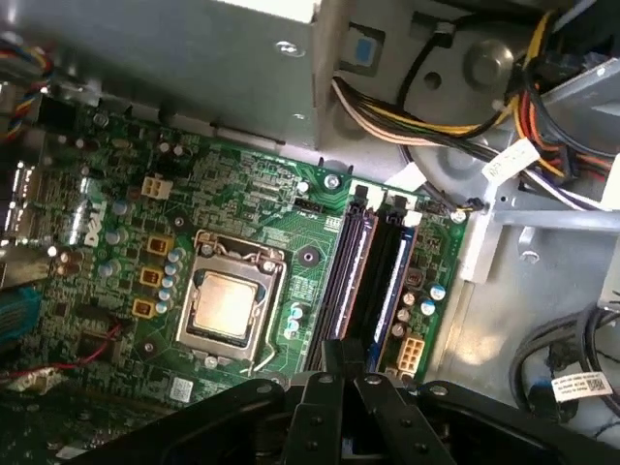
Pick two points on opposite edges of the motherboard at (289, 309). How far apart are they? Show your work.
Physical size ≈ 22.3 cm
Edges: (50, 259), (433, 339)
Apparent size = sqrt((433 - 50)^2 + (339 - 259)^2) = 391 px
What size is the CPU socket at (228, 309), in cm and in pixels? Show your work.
Physical size ≈ 6.6 cm
Edges: (218, 355), (244, 240)
Apparent size = sqrt((244 - 218)^2 + (355 - 240)^2) = 118 px
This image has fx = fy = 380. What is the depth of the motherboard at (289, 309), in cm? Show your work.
Distance = focal length * physical size / apparent size = 380 * 22.3 / 391 = 21.7 cm
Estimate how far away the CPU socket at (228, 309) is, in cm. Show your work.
Distance = focal length * physical size / apparent size = 380 * 6.6 / 118 = 21.3 cm
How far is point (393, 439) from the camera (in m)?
0.082
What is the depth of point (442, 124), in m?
0.216
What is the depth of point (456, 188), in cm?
21.9
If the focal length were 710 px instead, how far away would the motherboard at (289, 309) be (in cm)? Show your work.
Distance = focal length * physical size / apparent size = 710 * 22.3 / 391 = 40.5 cm
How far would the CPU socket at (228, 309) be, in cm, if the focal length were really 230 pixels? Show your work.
Distance = focal length * physical size / apparent size = 230 * 6.6 / 118 = 12.9 cm
